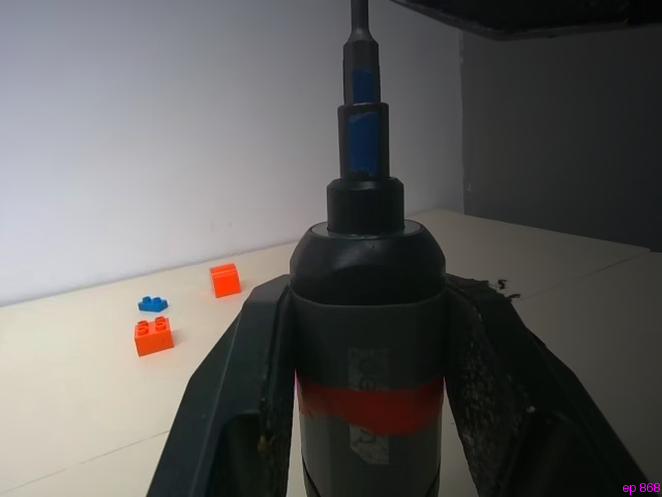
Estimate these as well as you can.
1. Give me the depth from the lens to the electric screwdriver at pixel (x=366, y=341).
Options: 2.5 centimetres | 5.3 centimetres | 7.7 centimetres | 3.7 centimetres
7.7 centimetres
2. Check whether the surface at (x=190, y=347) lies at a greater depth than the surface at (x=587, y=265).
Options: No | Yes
No
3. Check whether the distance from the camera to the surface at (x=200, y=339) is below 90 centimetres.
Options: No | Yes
Yes
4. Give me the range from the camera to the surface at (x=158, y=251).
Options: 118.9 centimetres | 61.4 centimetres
61.4 centimetres
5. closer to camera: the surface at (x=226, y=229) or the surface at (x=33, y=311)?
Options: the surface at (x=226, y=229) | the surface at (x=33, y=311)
the surface at (x=33, y=311)
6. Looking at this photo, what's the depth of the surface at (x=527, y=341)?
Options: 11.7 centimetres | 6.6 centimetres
6.6 centimetres
